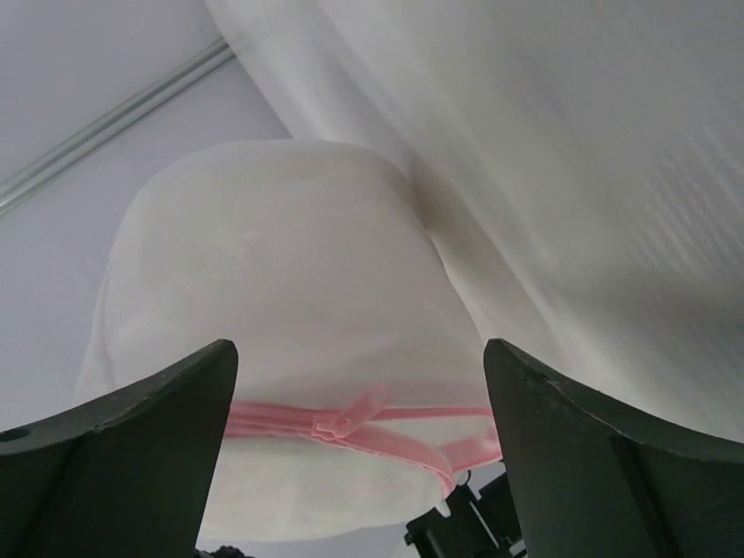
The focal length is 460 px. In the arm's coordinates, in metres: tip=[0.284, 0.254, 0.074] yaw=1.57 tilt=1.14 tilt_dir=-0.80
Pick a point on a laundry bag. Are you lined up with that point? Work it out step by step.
Laundry bag: pixel (291, 250)
Where the gripper would land if lowered straight down: (360, 344)
Gap right in the picture ≈ -0.042 m
Gap up in the picture ≈ -0.025 m (measured parallel to the ground, though from here the point appears above the landing spot)
Picture right, in the arm's axes = (cos(yaw), sin(yaw)) = (cos(1.57), sin(1.57)) = (0.001, 1.000)
Picture up, in the arm's axes = (-sin(yaw), cos(yaw)) = (-1.000, 0.001)
Move = gap right * picture right + gap up * picture up = -0.042 * (0.001, 1.000) + (-0.025) * (-1.000, 0.001) = (0.025, -0.042) m
Goal = tip + move = (0.284, 0.254) + (0.025, -0.042) = (0.309, 0.212) m
Distance to move = sqrt(0.025^2 + (-0.042)^2) = 0.049 m
Lined up (within 0.02 m)? 0.049 >= 0.02, so no
